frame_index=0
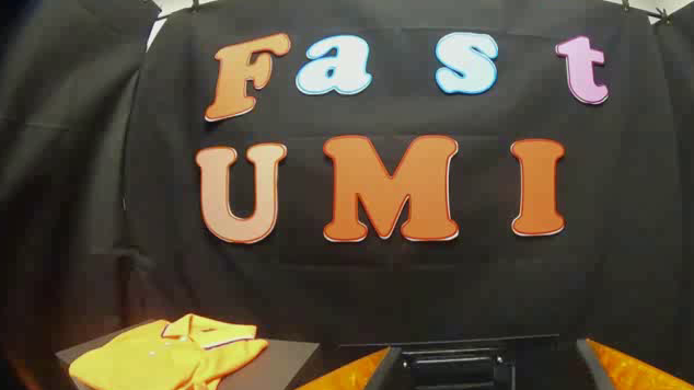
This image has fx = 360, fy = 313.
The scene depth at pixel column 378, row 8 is 1.132 m.
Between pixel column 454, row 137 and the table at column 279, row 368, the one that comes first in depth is the table at column 279, row 368.
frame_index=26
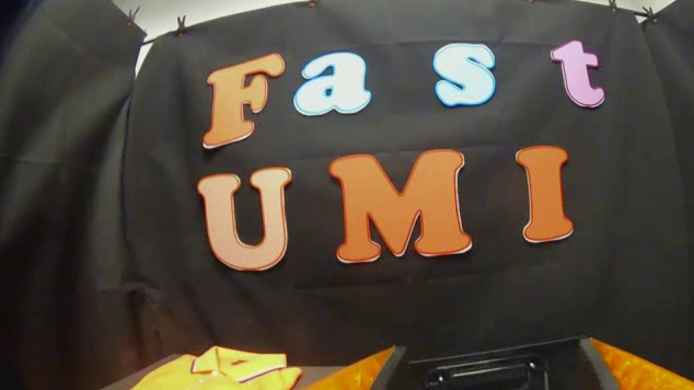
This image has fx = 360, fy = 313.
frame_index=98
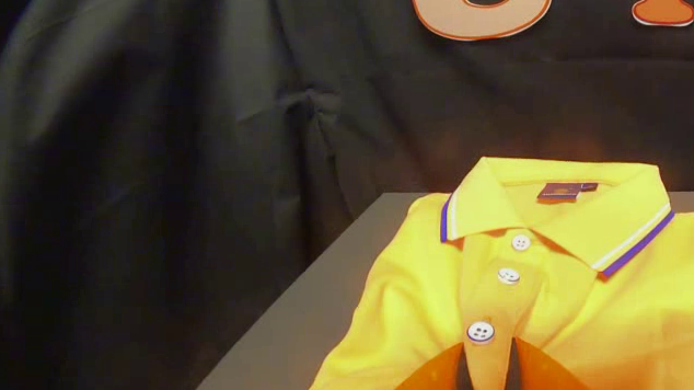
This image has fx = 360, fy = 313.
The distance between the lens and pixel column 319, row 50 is 0.775 m.
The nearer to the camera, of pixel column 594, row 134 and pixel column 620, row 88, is pixel column 620, row 88.
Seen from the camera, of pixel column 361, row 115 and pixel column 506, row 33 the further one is pixel column 361, row 115.
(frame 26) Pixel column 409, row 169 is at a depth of 1.014 m.
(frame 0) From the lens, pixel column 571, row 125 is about 0.933 m away.
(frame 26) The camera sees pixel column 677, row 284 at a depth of 0.783 m.
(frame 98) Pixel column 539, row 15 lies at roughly 0.534 m from the camera.
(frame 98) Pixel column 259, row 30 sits 0.708 m from the camera.
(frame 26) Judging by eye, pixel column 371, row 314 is 0.994 m from the camera.
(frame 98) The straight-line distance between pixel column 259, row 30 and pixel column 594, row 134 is 0.771 m.
